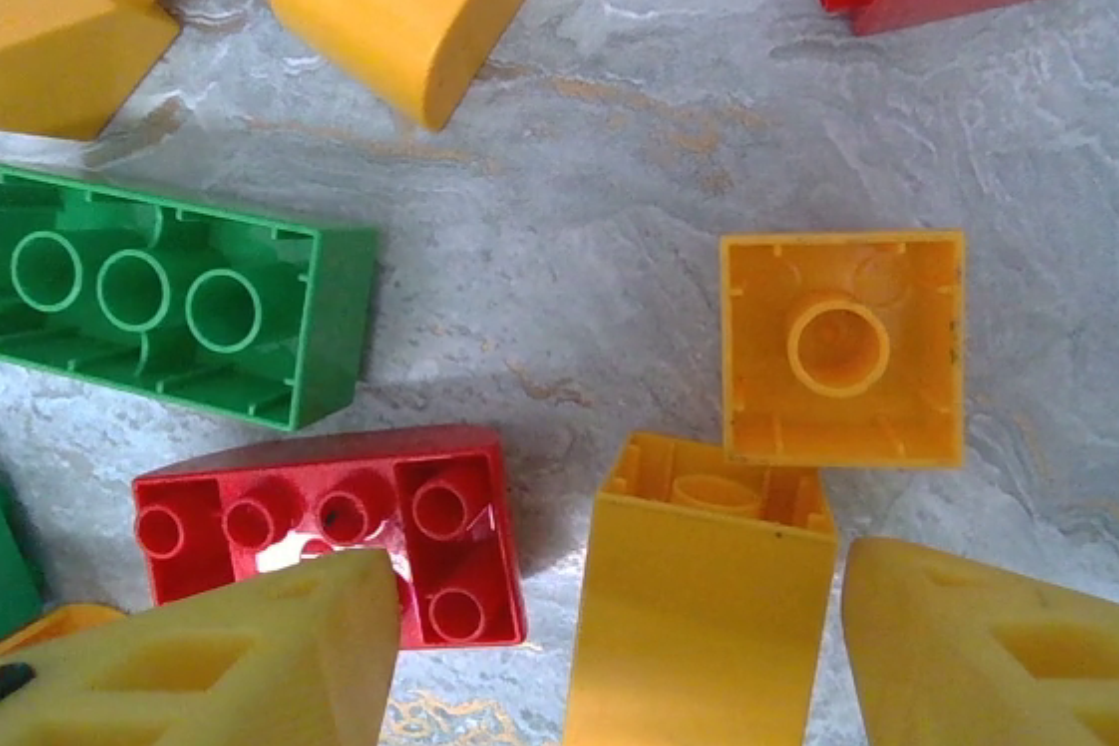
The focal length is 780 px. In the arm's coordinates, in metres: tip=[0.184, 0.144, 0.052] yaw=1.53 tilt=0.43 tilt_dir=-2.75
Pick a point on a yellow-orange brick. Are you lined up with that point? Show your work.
Yellow-orange brick: at (703, 627)
Going straight down, the gripper lands at: (632, 559)
Offset right in the image ≈ 0.009 m
Offset up in the image ≈ -0.009 m
Image right, in the arm's axes = (cos(yaw), sin(yaw)) = (cos(1.53), sin(1.53)) = (0.041, 0.999)
Image up, in the arm's axes = (-sin(yaw), cos(yaw)) = (-0.999, 0.041)
Move = offset right × image right + offset up × image up = 0.009 × (0.041, 0.999) + (-0.009) × (-0.999, 0.041) = (0.009, 0.009) m
New position = tip + move = (0.184, 0.144) + (0.009, 0.009) = (0.193, 0.153) m
Length of the move = √(0.009² + 0.009²) = 0.013 m
Lined up (within 0.02 m)? 0.013 < 0.02, so yes
